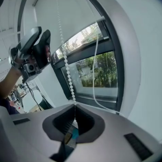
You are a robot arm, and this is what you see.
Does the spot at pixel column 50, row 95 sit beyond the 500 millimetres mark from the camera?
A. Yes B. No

A

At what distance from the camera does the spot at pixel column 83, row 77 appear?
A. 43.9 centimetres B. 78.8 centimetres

B

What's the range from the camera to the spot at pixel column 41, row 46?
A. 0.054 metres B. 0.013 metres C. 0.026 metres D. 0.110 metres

D

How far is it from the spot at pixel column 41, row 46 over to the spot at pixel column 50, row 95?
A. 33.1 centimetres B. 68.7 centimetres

B

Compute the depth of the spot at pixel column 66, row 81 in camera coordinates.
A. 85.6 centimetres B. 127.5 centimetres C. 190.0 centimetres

A

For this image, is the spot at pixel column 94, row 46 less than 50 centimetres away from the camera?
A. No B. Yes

B

